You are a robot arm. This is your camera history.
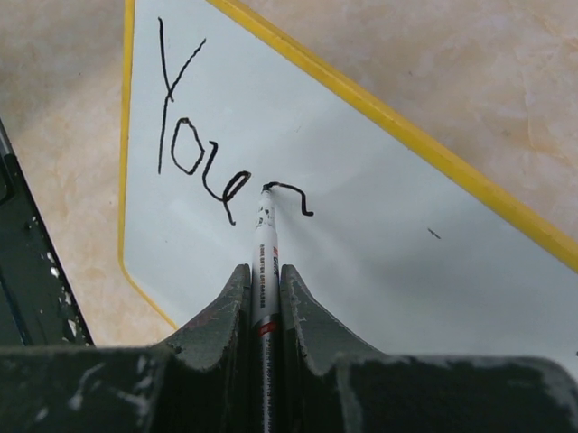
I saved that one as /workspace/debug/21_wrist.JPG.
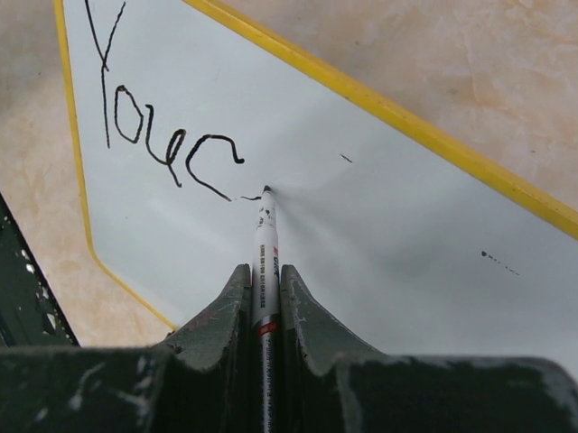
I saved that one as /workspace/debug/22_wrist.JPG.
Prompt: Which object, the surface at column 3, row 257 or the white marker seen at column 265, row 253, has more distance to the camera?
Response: the surface at column 3, row 257

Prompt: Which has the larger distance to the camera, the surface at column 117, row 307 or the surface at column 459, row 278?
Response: the surface at column 117, row 307

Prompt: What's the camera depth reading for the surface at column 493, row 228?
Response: 142mm

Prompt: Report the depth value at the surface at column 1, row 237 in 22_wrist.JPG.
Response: 411mm

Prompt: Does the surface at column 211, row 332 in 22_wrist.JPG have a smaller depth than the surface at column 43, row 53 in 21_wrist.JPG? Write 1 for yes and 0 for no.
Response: 1

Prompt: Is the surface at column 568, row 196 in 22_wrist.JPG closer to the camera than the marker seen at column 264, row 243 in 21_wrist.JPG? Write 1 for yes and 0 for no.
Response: 0

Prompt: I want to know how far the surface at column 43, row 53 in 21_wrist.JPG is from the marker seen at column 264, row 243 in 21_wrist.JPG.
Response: 436mm

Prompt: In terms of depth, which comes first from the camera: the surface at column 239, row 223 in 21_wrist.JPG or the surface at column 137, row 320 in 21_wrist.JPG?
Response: the surface at column 239, row 223 in 21_wrist.JPG

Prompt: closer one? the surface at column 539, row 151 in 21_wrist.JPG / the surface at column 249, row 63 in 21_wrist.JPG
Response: the surface at column 249, row 63 in 21_wrist.JPG

